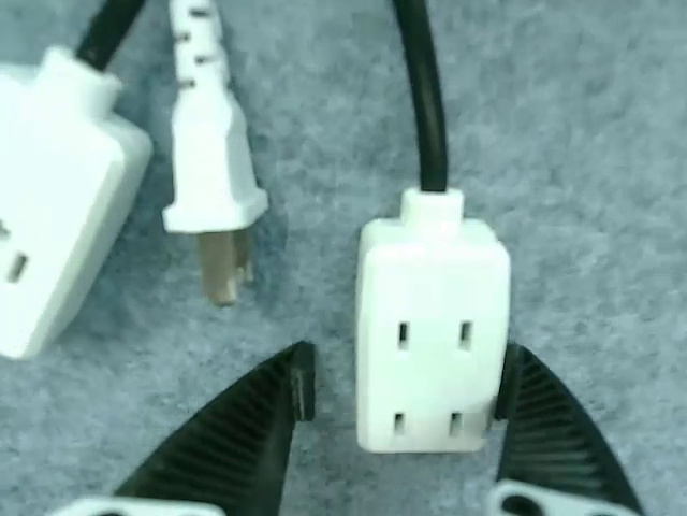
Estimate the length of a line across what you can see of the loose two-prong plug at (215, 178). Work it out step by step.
Real size: about 5.2 cm
Opposite edges: (212, 300), (221, 25)
Apparent size = sqrt((221 - 212)^2 + (300 - 25)^2) = 275 px
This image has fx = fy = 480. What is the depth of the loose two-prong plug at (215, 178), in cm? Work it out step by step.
Depth = focal length * real size / apparent size = 480 * 5.2 / 275 = 9.1 cm
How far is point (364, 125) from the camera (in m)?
0.10
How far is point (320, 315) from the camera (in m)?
0.12
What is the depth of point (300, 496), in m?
0.14
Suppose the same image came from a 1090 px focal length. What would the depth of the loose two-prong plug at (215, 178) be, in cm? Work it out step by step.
Depth = focal length * real size / apparent size = 1090 * 5.2 / 275 = 20.6 cm
